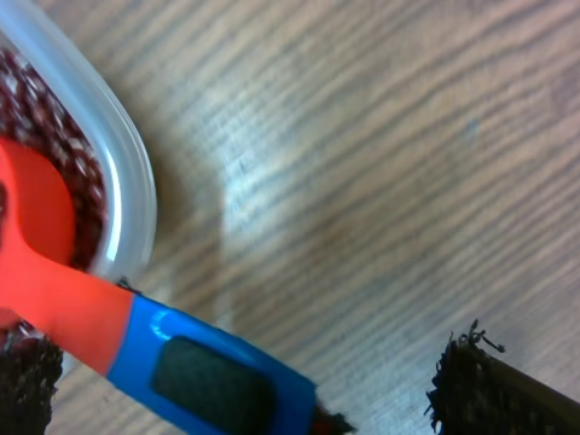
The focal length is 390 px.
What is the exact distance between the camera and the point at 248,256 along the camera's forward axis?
0.168 metres

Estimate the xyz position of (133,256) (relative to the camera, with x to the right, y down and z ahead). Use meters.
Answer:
(-0.040, 0.010, 0.098)

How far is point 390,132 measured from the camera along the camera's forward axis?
0.167 metres

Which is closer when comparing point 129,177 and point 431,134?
point 129,177

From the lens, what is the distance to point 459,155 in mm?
168

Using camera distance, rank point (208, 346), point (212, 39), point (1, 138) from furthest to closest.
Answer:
1. point (212, 39)
2. point (1, 138)
3. point (208, 346)

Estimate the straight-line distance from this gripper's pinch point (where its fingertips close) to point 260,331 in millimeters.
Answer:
76

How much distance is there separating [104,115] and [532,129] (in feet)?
0.533

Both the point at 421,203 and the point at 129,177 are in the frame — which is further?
the point at 421,203

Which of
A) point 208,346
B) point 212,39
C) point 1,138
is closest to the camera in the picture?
point 208,346

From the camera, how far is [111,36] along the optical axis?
6.41 inches

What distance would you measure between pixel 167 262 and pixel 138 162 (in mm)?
80

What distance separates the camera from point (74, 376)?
0.169 m

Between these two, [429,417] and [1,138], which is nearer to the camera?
[1,138]

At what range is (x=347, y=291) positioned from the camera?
0.169 metres

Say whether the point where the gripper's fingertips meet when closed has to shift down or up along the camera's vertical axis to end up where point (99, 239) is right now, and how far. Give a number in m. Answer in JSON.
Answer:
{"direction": "up", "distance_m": 0.027}

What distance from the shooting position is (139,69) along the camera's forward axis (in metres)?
0.164

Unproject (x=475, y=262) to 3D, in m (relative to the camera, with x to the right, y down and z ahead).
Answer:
(0.076, 0.019, 0.170)

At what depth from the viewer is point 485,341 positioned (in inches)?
6.74

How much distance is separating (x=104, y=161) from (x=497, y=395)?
0.098 metres

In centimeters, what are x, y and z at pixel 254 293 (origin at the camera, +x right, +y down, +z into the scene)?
(-1.6, 3.2, 16.9)

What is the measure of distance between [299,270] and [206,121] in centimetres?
7.5

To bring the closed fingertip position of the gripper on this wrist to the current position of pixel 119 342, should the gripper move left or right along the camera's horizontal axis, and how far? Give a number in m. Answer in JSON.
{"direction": "left", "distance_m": 0.028}

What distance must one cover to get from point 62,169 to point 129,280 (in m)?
0.061

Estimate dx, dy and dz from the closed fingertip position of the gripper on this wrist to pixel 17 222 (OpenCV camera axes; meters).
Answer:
(-0.071, -0.033, 0.014)

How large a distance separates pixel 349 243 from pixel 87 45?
0.143 m

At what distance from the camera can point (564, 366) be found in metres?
0.172
